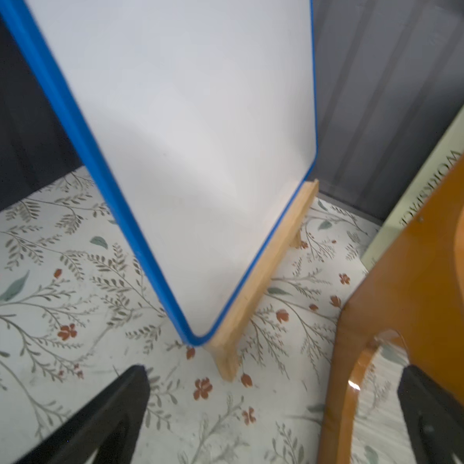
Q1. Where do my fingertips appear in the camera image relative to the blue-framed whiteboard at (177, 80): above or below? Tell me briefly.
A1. In the camera image, the fingertips are below the blue-framed whiteboard at (177, 80).

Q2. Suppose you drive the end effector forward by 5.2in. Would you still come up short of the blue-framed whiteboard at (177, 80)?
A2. no

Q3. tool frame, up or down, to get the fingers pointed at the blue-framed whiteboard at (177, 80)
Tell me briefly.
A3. You'd move up.

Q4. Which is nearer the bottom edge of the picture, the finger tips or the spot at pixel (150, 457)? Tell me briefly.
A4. The spot at pixel (150, 457) is nearer the bottom of the picture than the finger tips.

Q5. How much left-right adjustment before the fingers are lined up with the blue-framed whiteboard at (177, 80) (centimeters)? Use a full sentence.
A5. The lateral offset of the blue-framed whiteboard at (177, 80) from the gripper fingertips is 4.8cm left.

